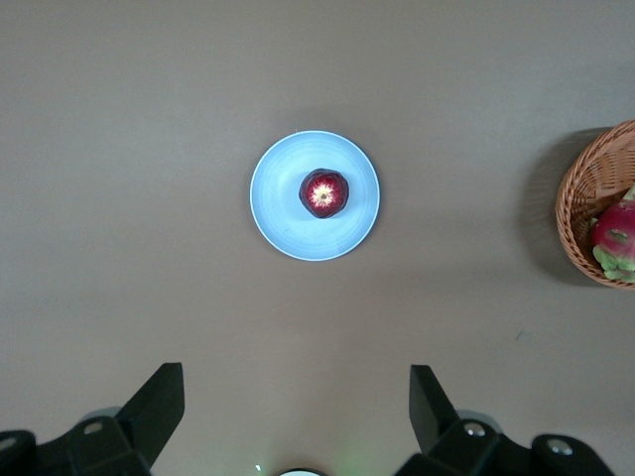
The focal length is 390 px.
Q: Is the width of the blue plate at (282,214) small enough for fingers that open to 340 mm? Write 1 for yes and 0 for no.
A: 1
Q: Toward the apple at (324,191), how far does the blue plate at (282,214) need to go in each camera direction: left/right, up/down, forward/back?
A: 67 mm to the right; 25 mm up; 87 mm back.
